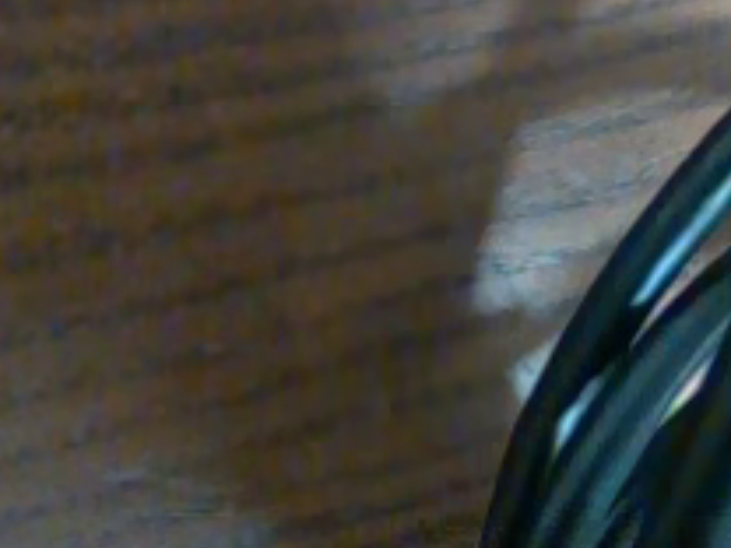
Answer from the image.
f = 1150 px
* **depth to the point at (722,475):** 7.1cm
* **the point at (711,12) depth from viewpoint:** 8.7cm
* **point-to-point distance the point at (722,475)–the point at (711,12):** 3.7cm
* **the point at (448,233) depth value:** 8.8cm
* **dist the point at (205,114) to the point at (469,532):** 4.3cm
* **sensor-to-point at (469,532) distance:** 9.8cm
